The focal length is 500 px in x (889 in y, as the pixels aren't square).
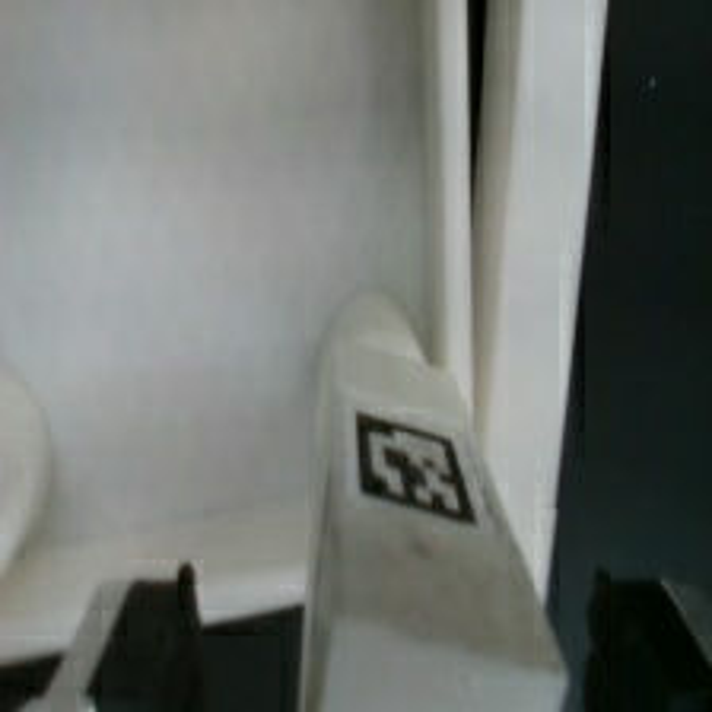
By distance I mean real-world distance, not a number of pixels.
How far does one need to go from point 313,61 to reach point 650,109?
0.100 metres

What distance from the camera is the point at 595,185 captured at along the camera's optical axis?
153 millimetres

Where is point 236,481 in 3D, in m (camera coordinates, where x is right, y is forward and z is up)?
(-0.039, 0.156, -0.023)

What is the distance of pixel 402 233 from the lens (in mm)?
147

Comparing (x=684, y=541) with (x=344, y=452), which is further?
(x=684, y=541)

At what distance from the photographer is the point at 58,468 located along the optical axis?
0.152 m

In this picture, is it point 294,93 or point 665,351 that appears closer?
point 294,93

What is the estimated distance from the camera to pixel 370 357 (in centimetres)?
11.8

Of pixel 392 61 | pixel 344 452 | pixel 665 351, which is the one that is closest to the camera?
pixel 344 452

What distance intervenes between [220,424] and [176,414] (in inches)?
0.52

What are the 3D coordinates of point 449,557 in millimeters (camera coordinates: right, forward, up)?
(13, 76, -18)

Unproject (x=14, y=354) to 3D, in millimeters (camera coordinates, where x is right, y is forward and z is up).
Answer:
(-101, 146, -1)

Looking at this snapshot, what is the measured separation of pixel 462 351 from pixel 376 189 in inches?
1.52

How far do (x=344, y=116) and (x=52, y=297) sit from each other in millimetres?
89

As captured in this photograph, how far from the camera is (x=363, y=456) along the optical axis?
0.089 meters

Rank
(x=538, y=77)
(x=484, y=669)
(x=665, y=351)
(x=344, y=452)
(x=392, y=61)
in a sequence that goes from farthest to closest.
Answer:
(x=665, y=351), (x=392, y=61), (x=538, y=77), (x=344, y=452), (x=484, y=669)

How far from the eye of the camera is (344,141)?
143mm

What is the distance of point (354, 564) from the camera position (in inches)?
2.77

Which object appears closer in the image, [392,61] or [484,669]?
[484,669]

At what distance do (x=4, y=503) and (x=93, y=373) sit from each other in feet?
0.096

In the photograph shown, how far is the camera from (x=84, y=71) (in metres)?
0.136

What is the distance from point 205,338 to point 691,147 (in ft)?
0.493

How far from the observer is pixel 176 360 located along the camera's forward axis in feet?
0.491
